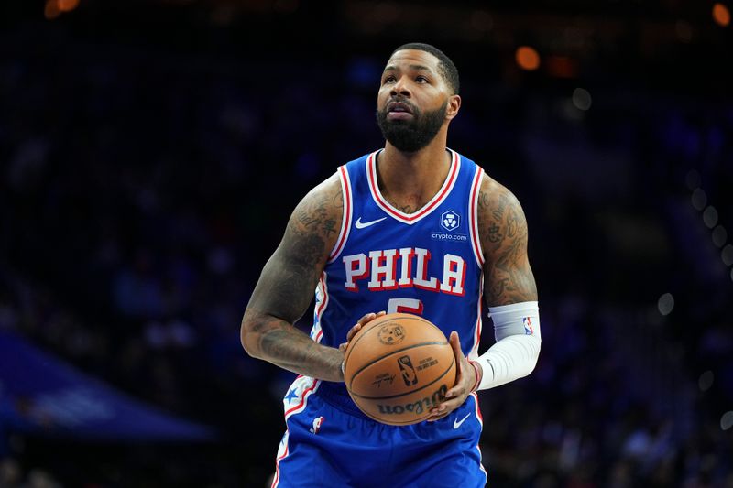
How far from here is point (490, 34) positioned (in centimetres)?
1852

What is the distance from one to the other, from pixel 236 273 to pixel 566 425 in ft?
16.0

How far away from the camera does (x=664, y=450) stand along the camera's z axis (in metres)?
13.0

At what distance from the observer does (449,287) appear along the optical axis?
4734mm

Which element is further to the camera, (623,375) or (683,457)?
(623,375)

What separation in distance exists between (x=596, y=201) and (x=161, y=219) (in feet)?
27.5

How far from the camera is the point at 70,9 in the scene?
15734 mm

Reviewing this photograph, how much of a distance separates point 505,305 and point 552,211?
1393cm

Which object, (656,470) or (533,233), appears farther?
(533,233)

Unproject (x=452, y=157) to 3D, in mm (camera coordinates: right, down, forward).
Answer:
(397, -399, 5035)

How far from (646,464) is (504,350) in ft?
28.9

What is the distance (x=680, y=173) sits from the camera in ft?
59.4

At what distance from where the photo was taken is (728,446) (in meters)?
12.5

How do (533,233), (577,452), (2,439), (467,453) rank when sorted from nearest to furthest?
(467,453)
(2,439)
(577,452)
(533,233)

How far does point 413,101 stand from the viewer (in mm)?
4727

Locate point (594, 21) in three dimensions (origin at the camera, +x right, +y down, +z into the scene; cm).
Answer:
(375, -367, 1791)

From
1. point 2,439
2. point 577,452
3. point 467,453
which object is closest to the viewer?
point 467,453

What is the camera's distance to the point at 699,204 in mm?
17688

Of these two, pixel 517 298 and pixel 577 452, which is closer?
pixel 517 298

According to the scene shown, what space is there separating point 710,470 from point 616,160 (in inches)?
335

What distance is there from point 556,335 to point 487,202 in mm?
10862

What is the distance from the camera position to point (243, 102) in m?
17.3

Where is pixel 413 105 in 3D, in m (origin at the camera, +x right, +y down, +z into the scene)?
(0.21, -0.60, 4.73)
